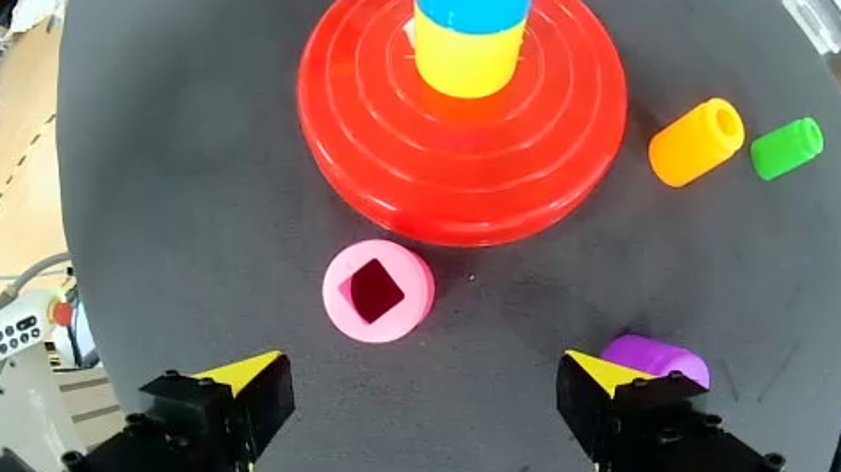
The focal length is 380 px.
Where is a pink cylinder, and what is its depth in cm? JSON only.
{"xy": [376, 284], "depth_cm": 12.3}
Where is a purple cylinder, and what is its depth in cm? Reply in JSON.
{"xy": [636, 353], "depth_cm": 14.0}
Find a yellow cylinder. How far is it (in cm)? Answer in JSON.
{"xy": [458, 65], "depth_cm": 13.9}
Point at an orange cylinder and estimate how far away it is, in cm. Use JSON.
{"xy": [704, 136], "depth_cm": 13.5}
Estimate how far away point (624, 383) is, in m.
0.081
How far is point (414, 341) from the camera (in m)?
0.170
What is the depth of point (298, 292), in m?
0.173
